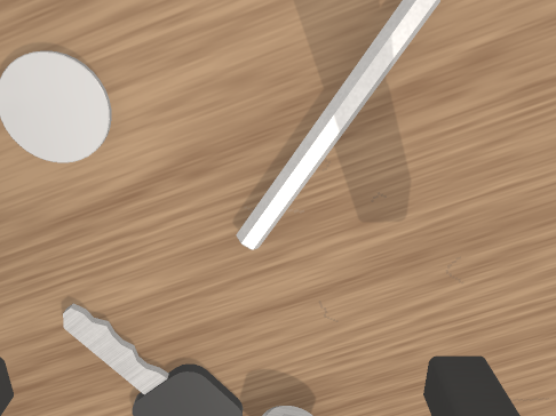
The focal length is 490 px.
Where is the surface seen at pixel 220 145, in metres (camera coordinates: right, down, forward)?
(-0.012, -0.013, 0.105)

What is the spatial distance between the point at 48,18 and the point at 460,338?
0.120 metres

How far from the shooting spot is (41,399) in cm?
12.9

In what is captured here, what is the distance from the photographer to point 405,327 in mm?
125

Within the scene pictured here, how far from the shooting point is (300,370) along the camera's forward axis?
0.129 meters

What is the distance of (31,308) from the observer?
0.388 ft

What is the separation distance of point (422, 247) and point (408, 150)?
0.080 feet

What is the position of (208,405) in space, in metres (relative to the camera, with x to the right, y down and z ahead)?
(-0.019, 0.053, 0.128)

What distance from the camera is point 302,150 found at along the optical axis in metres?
0.102

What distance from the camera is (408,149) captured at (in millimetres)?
107

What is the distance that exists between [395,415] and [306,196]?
0.236 ft

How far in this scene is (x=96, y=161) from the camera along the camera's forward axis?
0.105 meters

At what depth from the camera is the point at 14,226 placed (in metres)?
0.110
